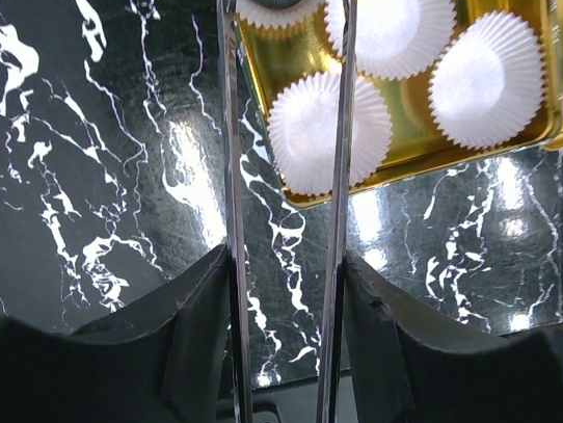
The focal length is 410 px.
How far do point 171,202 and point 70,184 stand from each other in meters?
0.071

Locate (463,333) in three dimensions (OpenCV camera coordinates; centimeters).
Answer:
(3.4, 2.3, 7.5)

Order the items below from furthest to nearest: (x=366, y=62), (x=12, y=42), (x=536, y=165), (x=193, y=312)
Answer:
(x=536, y=165), (x=12, y=42), (x=366, y=62), (x=193, y=312)

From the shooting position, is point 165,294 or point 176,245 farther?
point 176,245

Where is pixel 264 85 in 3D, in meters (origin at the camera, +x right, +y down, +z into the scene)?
(-0.010, -0.076, 0.244)

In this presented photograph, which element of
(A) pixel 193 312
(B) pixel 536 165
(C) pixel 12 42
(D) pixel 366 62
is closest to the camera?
(A) pixel 193 312

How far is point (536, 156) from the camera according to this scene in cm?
28.8

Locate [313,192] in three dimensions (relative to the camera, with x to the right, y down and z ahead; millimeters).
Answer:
(20, -12, 259)

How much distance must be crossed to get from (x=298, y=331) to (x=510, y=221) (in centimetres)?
18.5

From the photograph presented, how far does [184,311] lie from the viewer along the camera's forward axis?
87mm

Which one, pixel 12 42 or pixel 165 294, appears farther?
pixel 12 42

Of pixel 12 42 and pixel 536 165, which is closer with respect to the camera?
pixel 12 42

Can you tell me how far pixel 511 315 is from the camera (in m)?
0.327

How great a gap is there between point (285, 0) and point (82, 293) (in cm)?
25.3

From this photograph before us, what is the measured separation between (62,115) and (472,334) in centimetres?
28.3

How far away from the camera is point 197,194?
11.45 inches

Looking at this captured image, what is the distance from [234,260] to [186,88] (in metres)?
0.169

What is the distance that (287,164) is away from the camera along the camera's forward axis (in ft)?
0.828

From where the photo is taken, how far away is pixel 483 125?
24.4 cm

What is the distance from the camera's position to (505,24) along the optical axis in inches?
8.93

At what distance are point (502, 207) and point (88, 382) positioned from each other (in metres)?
0.314

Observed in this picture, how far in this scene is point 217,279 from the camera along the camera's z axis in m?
0.116

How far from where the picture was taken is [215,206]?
0.294 meters
